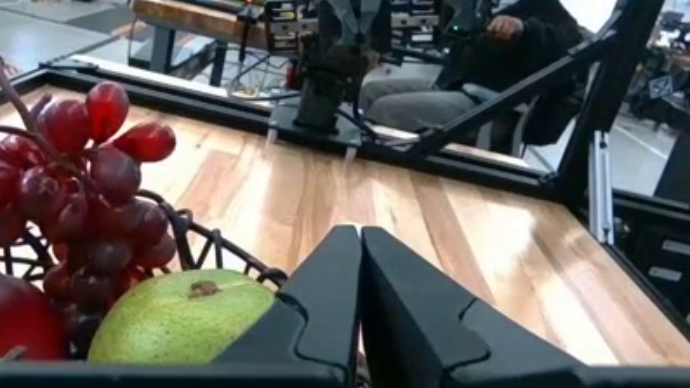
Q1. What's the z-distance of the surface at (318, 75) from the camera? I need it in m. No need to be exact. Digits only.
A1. 0.73

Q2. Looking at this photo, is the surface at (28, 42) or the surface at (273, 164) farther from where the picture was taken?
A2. surface at (28, 42)

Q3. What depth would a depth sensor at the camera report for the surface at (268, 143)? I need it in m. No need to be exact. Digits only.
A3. 0.73

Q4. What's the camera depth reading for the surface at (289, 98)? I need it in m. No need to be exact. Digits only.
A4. 0.83

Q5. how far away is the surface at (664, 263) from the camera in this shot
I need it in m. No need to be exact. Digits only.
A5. 0.83

